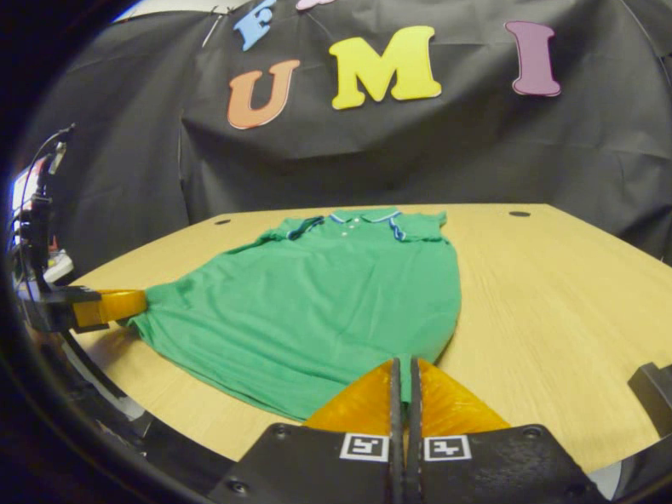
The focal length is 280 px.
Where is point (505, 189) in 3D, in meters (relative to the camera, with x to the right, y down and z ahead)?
(0.478, -0.208, 0.653)

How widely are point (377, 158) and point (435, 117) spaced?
0.22 meters

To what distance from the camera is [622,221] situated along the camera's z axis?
480 millimetres

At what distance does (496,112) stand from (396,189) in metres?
0.41

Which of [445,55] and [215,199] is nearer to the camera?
[445,55]

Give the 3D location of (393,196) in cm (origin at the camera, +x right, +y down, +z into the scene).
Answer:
(16.7, -19.1, 78.9)

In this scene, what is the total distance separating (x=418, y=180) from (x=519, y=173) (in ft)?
1.00

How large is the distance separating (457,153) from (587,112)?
19.00 inches

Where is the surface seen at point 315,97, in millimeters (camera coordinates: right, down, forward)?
(-104, -573, 775)

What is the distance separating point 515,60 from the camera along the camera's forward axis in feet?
1.60

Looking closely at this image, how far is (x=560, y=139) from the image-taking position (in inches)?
20.92

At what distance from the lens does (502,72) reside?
525 millimetres

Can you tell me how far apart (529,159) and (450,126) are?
260mm

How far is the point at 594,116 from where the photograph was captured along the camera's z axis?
0.44 m

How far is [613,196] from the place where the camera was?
49.0cm

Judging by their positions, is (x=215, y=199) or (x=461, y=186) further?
(x=215, y=199)

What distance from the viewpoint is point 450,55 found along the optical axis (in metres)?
0.57

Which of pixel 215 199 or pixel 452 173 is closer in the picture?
pixel 452 173

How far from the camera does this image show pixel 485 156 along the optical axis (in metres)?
0.65

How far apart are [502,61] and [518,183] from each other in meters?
0.45

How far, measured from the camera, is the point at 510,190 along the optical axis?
0.65m
